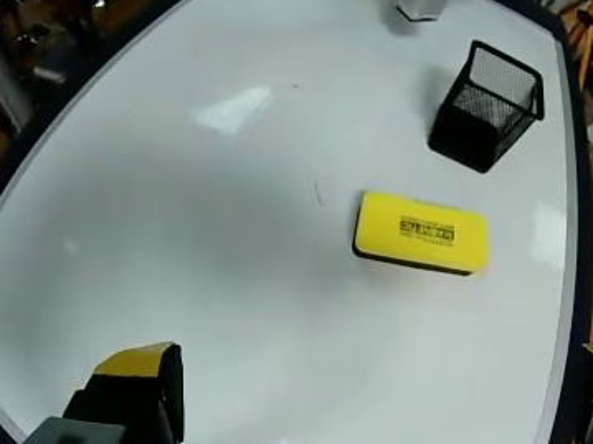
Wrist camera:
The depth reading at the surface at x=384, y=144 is 0.322 m.
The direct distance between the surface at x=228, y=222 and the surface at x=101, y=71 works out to 0.271 m.
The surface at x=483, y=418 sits 0.218 m from the camera.
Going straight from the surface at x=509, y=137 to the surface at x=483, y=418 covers 0.250 m.
